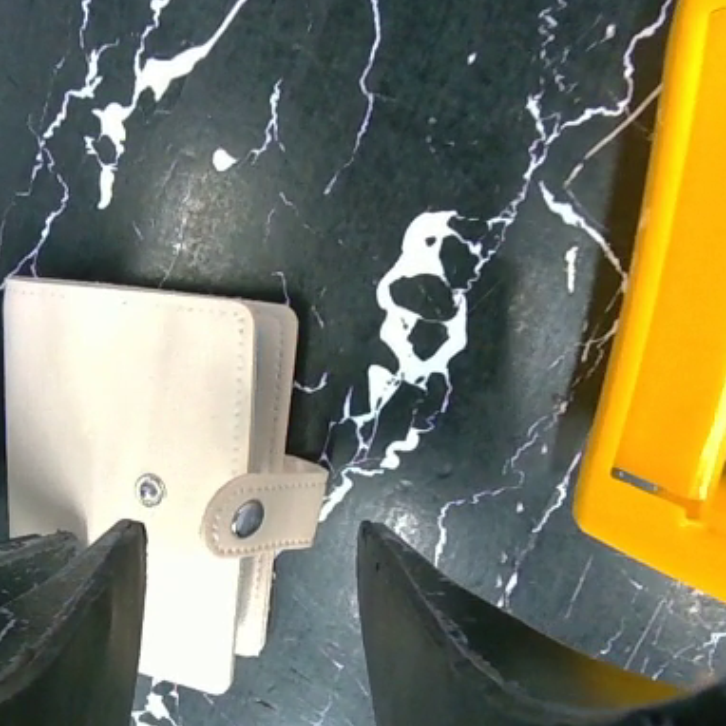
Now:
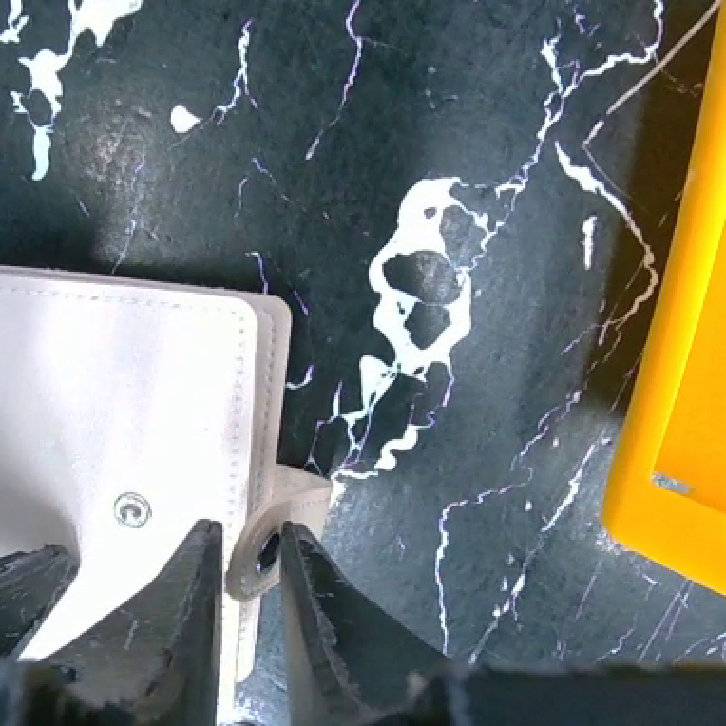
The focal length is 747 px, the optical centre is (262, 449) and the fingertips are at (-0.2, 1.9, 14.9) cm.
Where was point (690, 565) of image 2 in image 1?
[642, 550]
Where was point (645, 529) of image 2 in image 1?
[606, 518]
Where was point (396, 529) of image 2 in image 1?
[398, 523]
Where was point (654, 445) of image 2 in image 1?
[613, 443]
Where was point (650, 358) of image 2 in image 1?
[611, 367]
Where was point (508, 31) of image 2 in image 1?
[498, 88]
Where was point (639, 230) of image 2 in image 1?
[617, 260]
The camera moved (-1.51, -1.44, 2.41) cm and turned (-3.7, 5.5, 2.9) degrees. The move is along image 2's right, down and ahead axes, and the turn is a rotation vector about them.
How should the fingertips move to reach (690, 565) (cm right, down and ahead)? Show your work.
Match in image 1: (642, 550)
Lens distortion: small
Without the rotation = (642, 550) rotated by (3.7, -5.5, -2.9) degrees = (557, 481)
Parallax in x = 557 - 690 = -133 px
Pixels from centre = 557 - 262 = 295 px
Depth = (focal length * move right - pixels from centre * move ahead) / parallax = (747 * (-1.51) - 295 * 2.41) / (-133) = (-1127.97 - 710.95) / (-133) = -1838.92 / (-133) = 13.8 cm
Right of the camera = (x - centre x) * depth / focal length = (690 - 262) * 13.8 / 747 = 7.9 cm
Down from the camera = (y - centre y) * depth / focal length = (565 - 449) * 13.8 / 747 = 2.1 cm
Offset = (right, down, depth) - fingertips = (7.9, 2.1, 13.8) - (-0.2, 1.9, 14.9) = (8.1, 0.2, -1.1) cm
Would closing now pinch that exact spot? no
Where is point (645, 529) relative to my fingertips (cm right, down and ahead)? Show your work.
Match in image 1: (606, 518)
Lens distortion: small
Without the rotation = (606, 518) rotated by (3.7, -5.5, -2.9) degrees = (523, 453)
Parallax in x = 523 - 645 = -122 px
Pixels from centre = 523 - 262 = 261 px
Depth = (focal length * move right - pixels from centre * move ahead) / parallax = (747 * (-1.51) - 261 * 2.41) / (-122) = (-1127.97 - 629.01) / (-122) = -1756.98 / (-122) = 14.4 cm
Right of the camera = (x - centre x) * depth / focal length = (645 - 262) * 14.4 / 747 = 7.4 cm
Down from the camera = (y - centre y) * depth / focal length = (529 - 449) * 14.4 / 747 = 1.5 cm
Offset = (right, down, depth) - fingertips = (7.4, 1.5, 14.4) - (-0.2, 1.9, 14.9) = (7.6, -0.4, -0.5) cm
Would closing now pinch that exact spot? no
